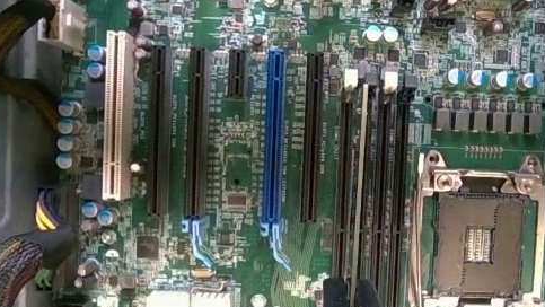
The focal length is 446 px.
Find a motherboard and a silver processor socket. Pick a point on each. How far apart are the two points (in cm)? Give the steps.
Motherboard: at (234, 195), depth: about 23.9 cm
Silver processor socket: at (481, 230), depth: about 24.6 cm
Difference across the image: about 13.7 cm
Depth difference = 24.6 - 23.9 = 0.7 cm
Total distance = sqrt(difference across the image^2 + depth difference^2) = sqrt(13.7^2 + 0.7^2) = 13.7 cm
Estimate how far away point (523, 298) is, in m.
0.249
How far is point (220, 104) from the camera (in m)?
0.238
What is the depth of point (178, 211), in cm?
23.8
